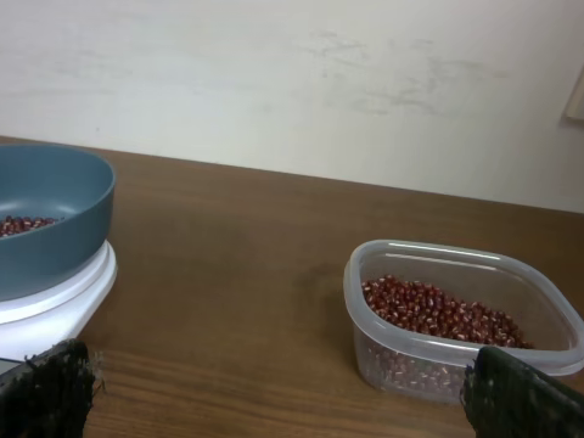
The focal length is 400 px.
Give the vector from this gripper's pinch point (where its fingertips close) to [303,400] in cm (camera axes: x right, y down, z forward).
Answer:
(1.0, 9.5, 18.6)

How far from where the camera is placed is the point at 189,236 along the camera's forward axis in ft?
1.456

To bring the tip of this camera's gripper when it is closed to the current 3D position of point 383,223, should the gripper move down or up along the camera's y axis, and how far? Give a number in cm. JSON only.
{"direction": "up", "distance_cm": 2.9}

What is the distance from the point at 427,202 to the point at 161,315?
0.418m

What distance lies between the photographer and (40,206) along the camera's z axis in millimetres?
367

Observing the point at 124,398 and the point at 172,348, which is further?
the point at 172,348

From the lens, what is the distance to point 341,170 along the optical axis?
0.618 meters

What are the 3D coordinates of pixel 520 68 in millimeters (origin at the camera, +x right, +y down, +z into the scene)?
(304, -200, 526)

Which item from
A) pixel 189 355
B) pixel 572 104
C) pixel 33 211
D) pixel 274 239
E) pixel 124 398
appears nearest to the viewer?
pixel 124 398

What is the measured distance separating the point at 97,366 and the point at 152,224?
203 millimetres

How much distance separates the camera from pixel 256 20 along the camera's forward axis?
1.726ft

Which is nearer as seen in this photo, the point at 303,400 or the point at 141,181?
the point at 303,400

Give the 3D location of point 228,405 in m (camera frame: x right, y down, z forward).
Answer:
(-0.044, 0.129, 0.270)

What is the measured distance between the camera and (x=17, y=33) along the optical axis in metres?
0.560

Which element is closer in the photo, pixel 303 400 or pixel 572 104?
pixel 303 400

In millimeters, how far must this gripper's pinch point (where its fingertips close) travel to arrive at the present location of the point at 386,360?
192

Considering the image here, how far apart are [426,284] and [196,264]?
22.1 cm

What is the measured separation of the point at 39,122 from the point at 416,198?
60.7 cm

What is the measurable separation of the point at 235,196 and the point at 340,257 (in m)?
0.181

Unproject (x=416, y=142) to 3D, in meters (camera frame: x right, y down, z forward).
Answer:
(0.185, -0.113, 0.586)

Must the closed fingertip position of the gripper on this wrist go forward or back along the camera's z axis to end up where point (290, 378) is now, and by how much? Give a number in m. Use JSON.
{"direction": "forward", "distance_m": 0.200}

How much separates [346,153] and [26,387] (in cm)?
56.4

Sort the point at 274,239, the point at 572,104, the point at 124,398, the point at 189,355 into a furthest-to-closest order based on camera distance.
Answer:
the point at 572,104, the point at 274,239, the point at 189,355, the point at 124,398

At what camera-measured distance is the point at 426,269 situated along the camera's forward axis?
0.338 m

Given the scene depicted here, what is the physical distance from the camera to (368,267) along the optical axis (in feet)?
1.067

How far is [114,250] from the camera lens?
40.8 cm

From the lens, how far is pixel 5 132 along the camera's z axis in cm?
63.6
